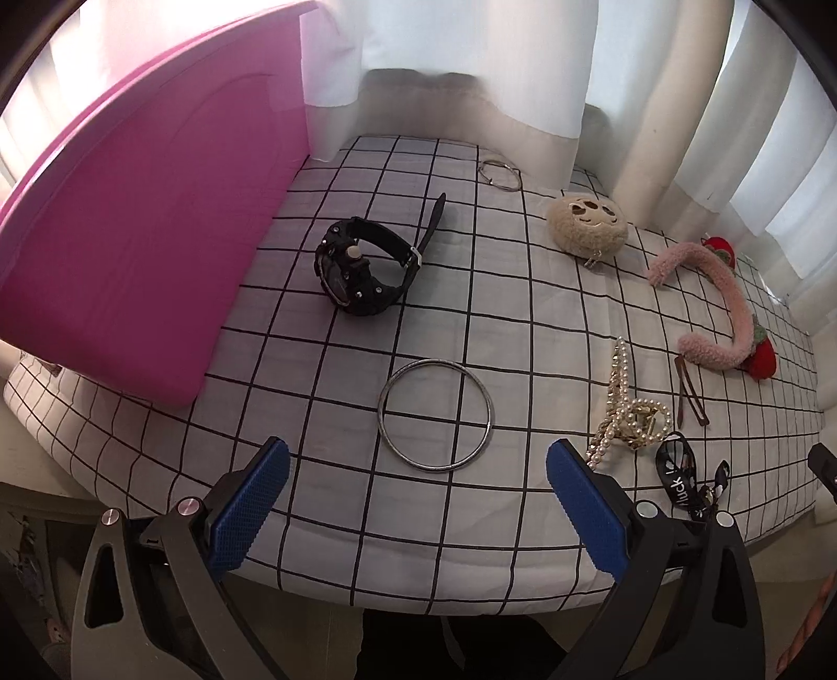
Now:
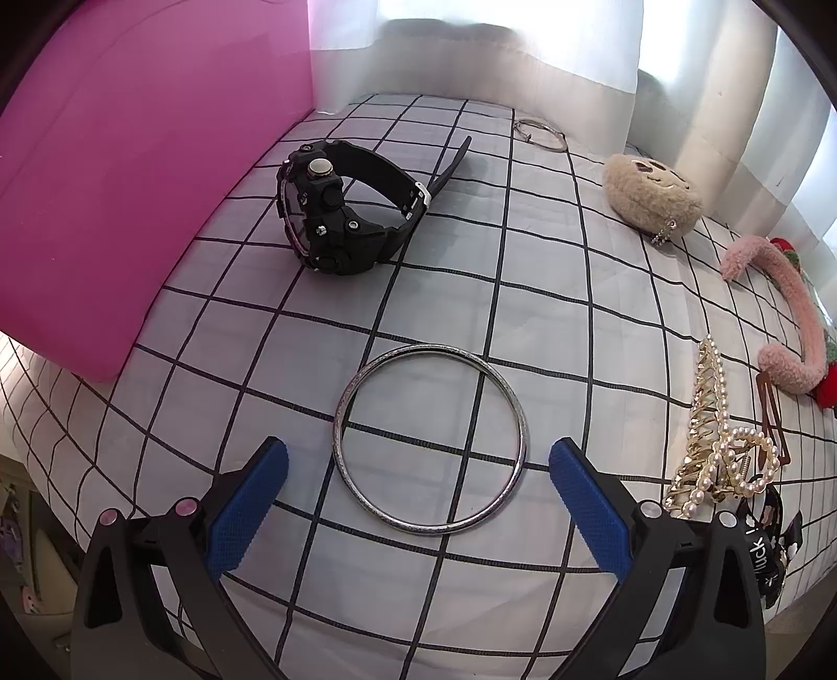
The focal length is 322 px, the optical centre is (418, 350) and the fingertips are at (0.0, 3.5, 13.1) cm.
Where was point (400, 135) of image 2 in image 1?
[388, 187]
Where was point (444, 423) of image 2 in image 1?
[443, 405]
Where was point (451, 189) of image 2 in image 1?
[432, 240]
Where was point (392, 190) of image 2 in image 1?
[393, 249]
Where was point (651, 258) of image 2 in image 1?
[582, 278]
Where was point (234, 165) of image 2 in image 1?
[260, 222]
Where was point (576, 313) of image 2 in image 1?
[522, 329]
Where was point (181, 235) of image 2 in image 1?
[231, 286]
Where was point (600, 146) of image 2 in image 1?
[549, 181]
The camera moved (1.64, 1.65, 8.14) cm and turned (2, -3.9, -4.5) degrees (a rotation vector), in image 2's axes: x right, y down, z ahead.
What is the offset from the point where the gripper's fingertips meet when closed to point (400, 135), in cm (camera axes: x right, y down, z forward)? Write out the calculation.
Match in image 1: (388, 187)
Lens distortion: too large to triangulate
Depth by eye ~ 20.5 cm
Right of the camera ~ -1.4 cm
Down from the camera ~ -16.4 cm
Offset = (right, down, depth) - fingertips = (-1.4, -16.4, 20.5) - (0.0, 3.5, 13.1) = (-1.4, -19.9, 7.4) cm
Between the fingers? no
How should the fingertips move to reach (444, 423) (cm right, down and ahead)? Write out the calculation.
Match in image 1: (443, 405)
Lens distortion: too large to triangulate
Depth by eye ~ 11.9 cm
Right of the camera = (x - centre x) * depth / focal length = (444 - 418) * 11.9 / 322 = 1.0 cm
Down from the camera = (y - centre y) * depth / focal length = (423 - 350) * 11.9 / 322 = 2.7 cm
Offset = (right, down, depth) - fingertips = (1.0, 2.7, 11.9) - (0.0, 3.5, 13.1) = (1.0, -0.8, -1.2) cm
Between the fingers? maybe
